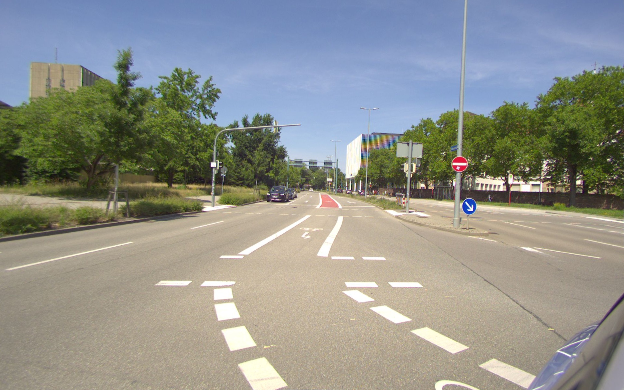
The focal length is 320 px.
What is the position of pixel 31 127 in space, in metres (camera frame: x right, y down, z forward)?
(-18.53, -4.09, 21.65)

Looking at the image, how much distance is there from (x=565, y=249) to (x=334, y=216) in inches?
417

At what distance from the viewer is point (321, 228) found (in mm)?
12045

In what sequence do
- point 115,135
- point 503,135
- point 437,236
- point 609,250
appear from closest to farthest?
1. point 609,250
2. point 437,236
3. point 115,135
4. point 503,135

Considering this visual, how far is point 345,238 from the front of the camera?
9.87m

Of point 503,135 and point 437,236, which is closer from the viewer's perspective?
point 437,236

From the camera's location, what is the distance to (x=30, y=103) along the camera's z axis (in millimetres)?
20051

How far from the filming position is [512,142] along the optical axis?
162ft

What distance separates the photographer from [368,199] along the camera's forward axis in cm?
3613

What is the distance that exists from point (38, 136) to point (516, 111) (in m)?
59.0

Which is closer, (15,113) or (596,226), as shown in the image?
(596,226)

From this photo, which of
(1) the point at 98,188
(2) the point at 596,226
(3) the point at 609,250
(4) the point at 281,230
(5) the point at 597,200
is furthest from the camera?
(5) the point at 597,200

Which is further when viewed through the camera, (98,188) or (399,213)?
(98,188)

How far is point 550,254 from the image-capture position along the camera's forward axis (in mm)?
7695

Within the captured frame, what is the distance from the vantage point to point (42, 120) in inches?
743

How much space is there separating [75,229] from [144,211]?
12.7 feet

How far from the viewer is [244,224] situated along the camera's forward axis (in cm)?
1309

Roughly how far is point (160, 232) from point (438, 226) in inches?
405

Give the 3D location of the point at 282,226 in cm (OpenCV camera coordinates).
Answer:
(-98, 133, 1267)

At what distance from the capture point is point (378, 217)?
57.1 ft

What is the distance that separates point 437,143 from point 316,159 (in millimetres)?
24918

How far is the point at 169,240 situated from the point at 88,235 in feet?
9.47

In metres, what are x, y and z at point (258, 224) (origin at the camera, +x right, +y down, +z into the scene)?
(-2.01, 1.30, 13.20)
